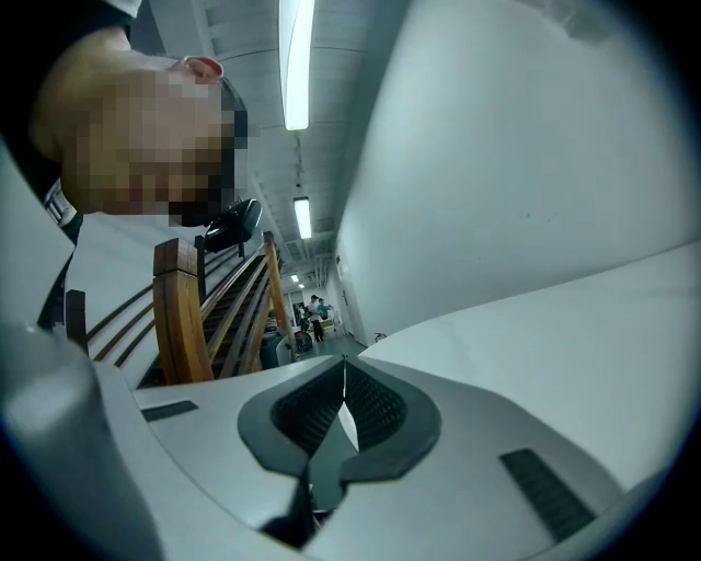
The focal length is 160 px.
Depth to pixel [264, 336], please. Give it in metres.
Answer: About 1.719 metres
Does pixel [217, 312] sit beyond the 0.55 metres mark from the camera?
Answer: Yes
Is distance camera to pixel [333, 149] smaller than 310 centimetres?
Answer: Yes
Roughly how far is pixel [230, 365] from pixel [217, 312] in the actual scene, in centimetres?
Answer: About 41.4 centimetres
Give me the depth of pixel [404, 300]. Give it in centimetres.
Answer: About 126.9 centimetres
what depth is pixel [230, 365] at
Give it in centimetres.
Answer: About 81.1 centimetres
